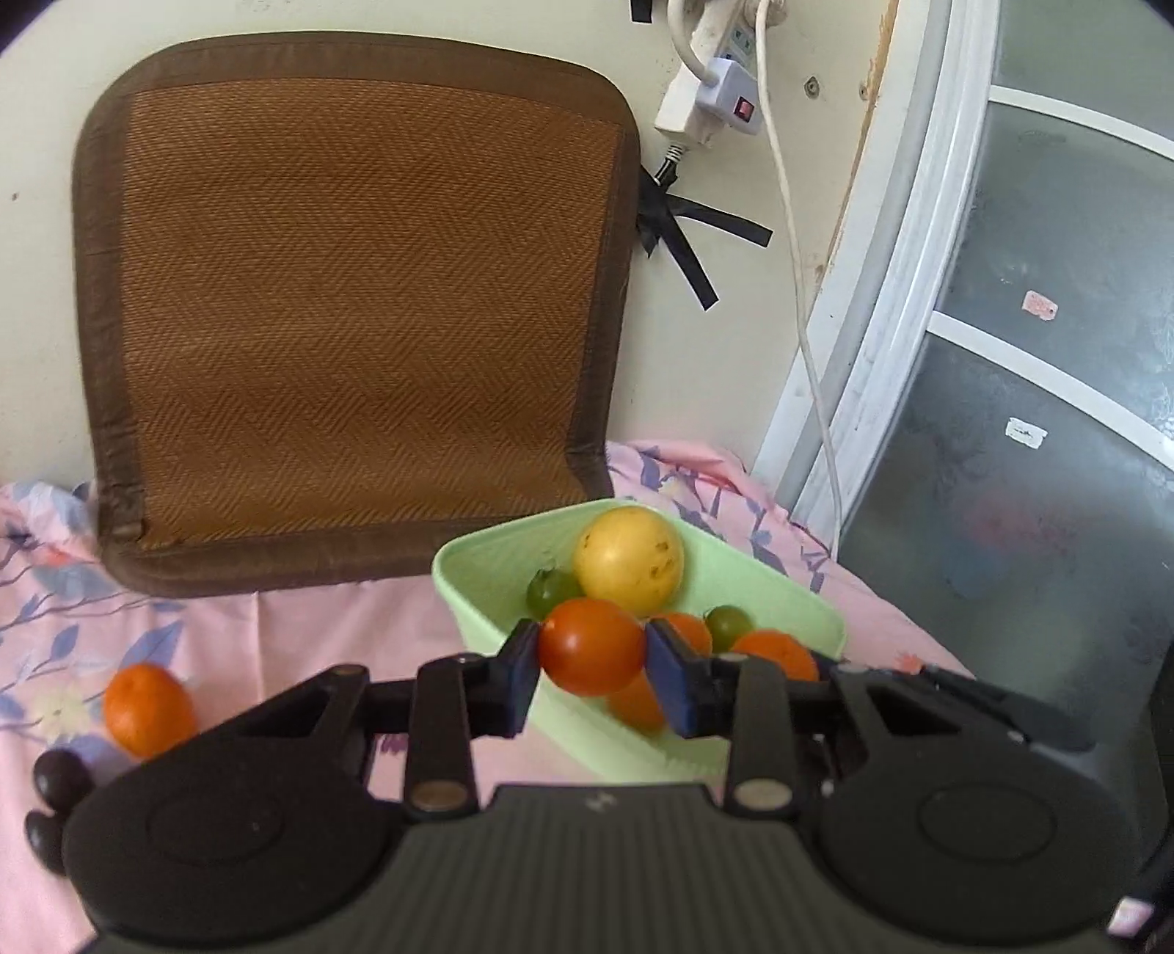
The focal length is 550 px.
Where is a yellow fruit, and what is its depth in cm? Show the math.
Pixel: (628, 562)
Edges: (579, 536), (683, 581)
Apparent size = sqrt((683 - 579)^2 + (581 - 536)^2) = 113 px
Actual size ≈ 6.6 cm
Depth = focal length * actual size / apparent size = 550 * 6.6 / 113 = 32.1 cm
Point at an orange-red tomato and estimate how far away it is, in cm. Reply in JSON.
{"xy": [591, 646], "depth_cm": 14.5}
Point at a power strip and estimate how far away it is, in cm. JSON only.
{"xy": [686, 108], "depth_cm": 31.7}
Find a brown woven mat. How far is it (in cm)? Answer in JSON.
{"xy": [367, 309], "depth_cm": 30.4}
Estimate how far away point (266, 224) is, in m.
0.245
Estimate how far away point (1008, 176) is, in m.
0.352
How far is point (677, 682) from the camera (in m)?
0.117
